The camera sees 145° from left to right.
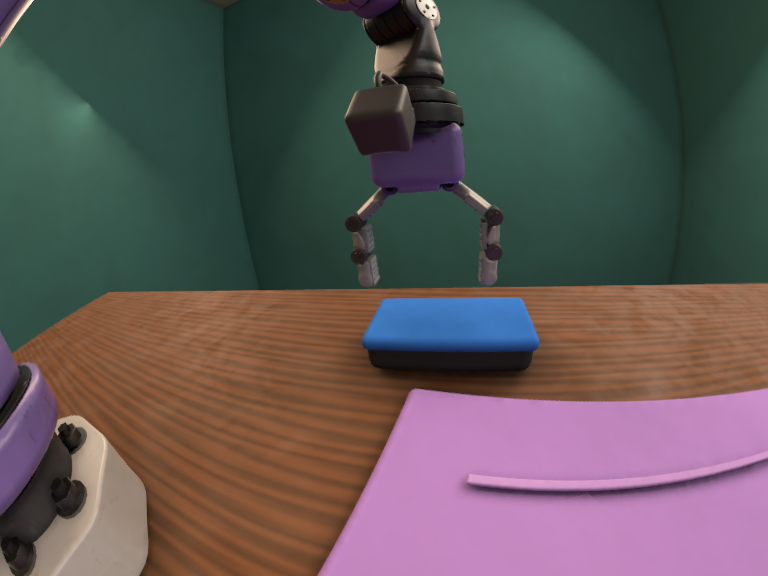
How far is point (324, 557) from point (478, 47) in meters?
2.211

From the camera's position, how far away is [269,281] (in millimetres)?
2454

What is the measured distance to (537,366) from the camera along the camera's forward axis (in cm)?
21.4

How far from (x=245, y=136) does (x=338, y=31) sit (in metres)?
1.060

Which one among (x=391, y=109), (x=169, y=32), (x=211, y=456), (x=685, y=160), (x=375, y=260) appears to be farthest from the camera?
(x=685, y=160)

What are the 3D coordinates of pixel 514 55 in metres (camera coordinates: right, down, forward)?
(0.828, -1.475, 1.397)

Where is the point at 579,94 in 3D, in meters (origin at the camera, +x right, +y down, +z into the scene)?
(1.266, -1.253, 1.389)

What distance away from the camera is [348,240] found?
84.85 inches

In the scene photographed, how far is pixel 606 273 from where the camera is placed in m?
1.805

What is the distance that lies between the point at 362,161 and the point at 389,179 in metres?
1.888

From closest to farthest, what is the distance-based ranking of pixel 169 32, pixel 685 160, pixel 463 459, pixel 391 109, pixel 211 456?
pixel 391 109 → pixel 463 459 → pixel 211 456 → pixel 169 32 → pixel 685 160

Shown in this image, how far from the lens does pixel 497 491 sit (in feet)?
0.379

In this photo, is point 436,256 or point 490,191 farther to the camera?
point 436,256

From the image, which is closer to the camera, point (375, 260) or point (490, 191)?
point (375, 260)

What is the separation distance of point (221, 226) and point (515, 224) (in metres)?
2.102

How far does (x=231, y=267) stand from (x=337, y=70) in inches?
64.95

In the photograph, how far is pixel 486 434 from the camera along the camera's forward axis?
0.151m

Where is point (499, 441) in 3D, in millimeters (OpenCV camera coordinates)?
(64, 85, 144)

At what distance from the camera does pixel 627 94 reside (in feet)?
4.174

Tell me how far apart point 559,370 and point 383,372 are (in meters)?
0.142

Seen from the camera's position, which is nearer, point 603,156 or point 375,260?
point 375,260

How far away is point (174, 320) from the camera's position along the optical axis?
0.370 metres

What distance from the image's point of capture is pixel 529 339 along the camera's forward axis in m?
0.195
